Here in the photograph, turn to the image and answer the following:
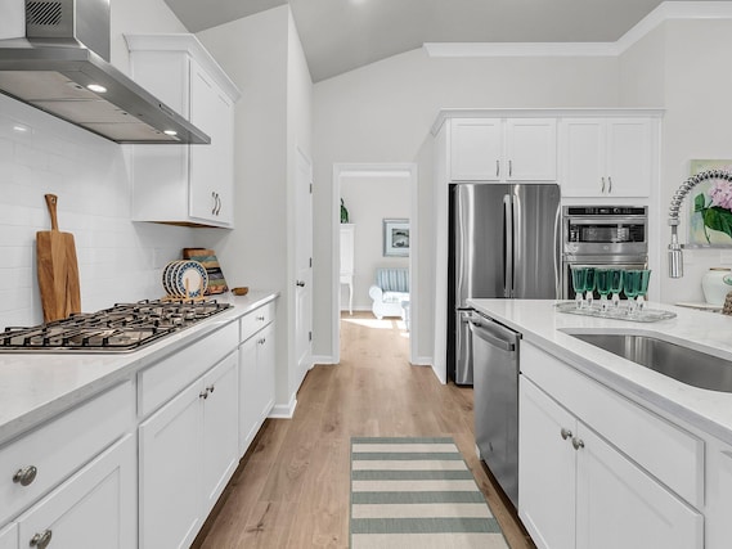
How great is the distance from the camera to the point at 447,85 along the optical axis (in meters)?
4.90

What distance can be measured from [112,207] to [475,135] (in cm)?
305

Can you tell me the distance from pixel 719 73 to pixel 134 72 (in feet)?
14.9

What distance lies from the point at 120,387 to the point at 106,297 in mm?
1213

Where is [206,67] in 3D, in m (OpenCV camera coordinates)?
(-0.92, -1.19, 2.73)

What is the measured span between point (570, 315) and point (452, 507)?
1.03 m

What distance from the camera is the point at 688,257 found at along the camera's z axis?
4.07 metres

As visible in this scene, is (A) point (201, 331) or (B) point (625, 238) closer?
(A) point (201, 331)

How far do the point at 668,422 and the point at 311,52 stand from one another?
4.09 meters

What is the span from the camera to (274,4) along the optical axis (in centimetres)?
325

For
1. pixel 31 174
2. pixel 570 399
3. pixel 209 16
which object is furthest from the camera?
pixel 209 16

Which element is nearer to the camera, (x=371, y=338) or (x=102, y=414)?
(x=102, y=414)

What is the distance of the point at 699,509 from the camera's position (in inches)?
35.2

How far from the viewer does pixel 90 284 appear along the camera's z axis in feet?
7.03

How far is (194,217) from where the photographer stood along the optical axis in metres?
2.63

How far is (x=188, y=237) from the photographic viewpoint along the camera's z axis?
3282 millimetres

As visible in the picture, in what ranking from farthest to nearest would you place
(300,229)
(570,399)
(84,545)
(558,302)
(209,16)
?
(300,229)
(209,16)
(558,302)
(570,399)
(84,545)

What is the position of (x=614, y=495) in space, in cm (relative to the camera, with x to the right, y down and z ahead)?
(62, 55, 120)

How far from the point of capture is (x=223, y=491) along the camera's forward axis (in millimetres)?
2255

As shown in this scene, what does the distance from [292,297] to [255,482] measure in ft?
4.52

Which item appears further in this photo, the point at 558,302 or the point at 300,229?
the point at 300,229

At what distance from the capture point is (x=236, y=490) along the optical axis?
235cm

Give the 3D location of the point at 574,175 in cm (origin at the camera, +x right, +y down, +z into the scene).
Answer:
(182, -86, 418)
